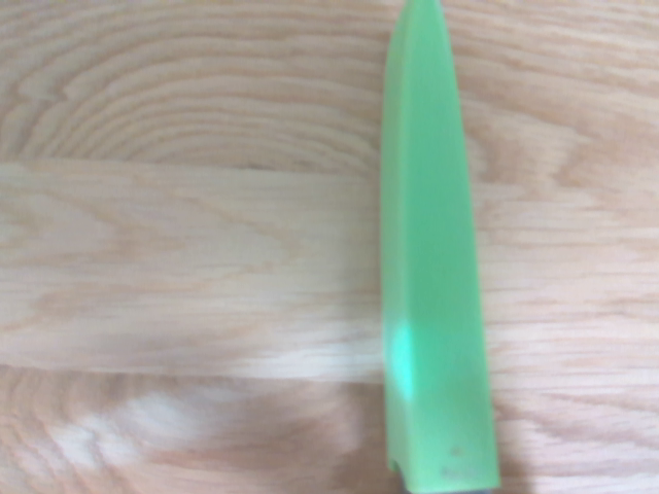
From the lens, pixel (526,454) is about 16 centimetres away.
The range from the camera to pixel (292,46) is 17 centimetres.
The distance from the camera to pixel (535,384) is 16 centimetres.
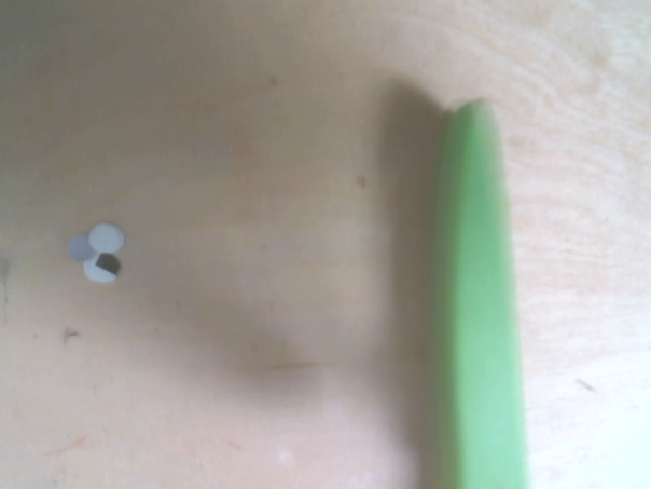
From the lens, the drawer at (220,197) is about 19 centimetres away.
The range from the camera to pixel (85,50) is 18 centimetres.
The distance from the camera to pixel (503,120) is 19 centimetres.
